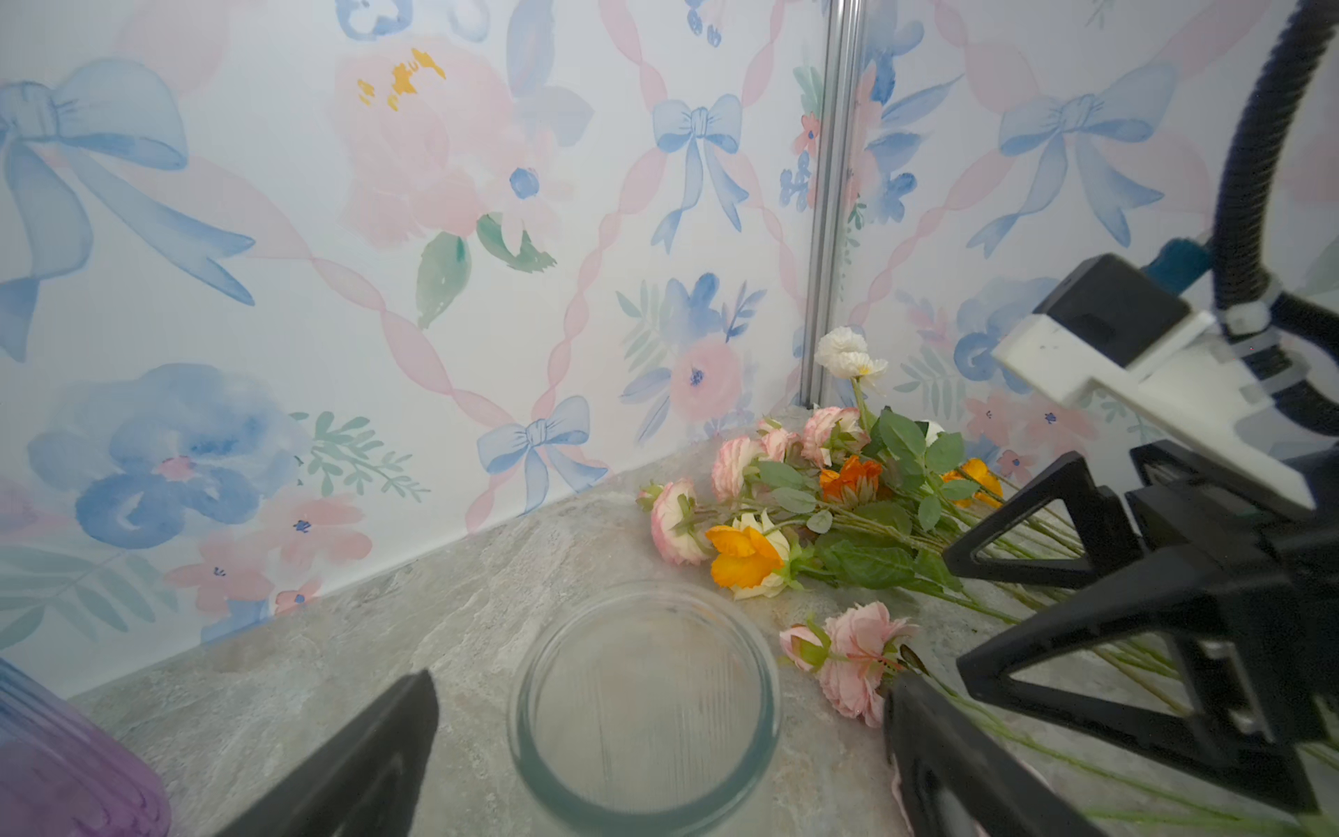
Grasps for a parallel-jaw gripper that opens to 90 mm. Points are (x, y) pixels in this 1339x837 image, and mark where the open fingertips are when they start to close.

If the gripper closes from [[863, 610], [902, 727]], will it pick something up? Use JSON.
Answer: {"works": true}

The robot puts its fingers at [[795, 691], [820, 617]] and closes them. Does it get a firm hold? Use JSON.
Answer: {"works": true}

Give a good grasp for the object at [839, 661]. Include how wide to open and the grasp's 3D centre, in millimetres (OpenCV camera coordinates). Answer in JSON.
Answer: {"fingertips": [[812, 616], [903, 722]], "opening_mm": 87, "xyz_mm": [133, 150, 322]}

